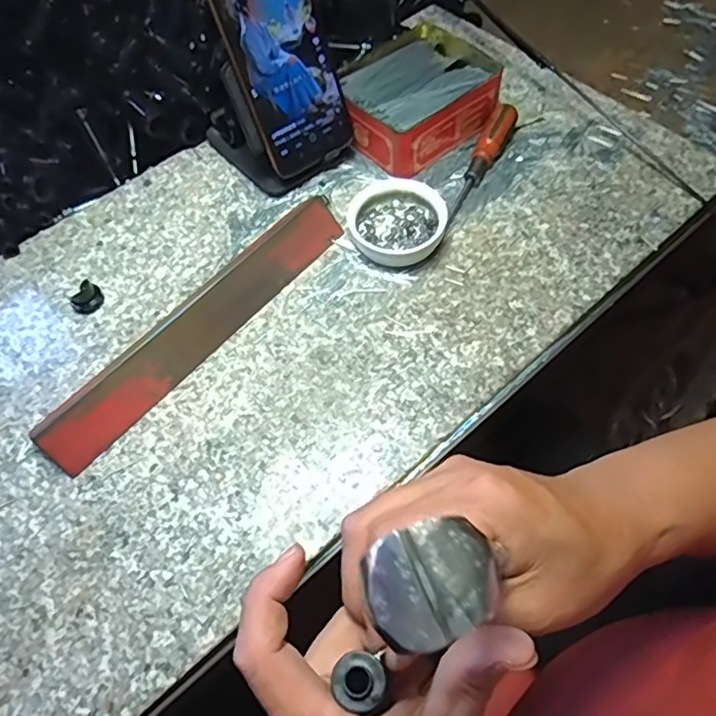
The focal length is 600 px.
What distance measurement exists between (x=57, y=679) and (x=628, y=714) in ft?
0.980

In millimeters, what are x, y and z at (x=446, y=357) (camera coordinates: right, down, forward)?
(61, 0, 414)

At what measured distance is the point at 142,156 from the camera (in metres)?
0.555

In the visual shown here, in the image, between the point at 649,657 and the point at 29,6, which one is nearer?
the point at 649,657

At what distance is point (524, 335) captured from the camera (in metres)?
0.421

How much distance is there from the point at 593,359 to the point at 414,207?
54.8 cm

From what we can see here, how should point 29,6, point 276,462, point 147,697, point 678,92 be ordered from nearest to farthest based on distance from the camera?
point 147,697, point 276,462, point 29,6, point 678,92

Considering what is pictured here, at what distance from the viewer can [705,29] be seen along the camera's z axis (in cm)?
64.2

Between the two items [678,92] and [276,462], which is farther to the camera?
[678,92]

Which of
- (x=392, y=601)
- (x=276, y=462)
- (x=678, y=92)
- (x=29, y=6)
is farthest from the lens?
(x=678, y=92)

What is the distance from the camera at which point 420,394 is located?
400 millimetres

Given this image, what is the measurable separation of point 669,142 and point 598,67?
159mm

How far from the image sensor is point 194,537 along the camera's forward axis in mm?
360

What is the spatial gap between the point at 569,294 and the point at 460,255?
0.281 ft

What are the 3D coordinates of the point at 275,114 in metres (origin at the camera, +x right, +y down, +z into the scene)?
(-0.063, -0.187, 0.460)

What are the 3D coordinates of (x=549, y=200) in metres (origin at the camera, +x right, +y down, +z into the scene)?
(0.155, -0.127, 0.487)

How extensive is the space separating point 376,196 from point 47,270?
26.8 cm

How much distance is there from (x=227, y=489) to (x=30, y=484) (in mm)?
129

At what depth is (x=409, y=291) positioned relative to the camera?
445 mm

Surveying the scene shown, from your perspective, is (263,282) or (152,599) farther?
(263,282)

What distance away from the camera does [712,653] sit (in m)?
0.284

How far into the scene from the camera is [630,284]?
44.9 cm

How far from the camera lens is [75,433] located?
38.4 centimetres
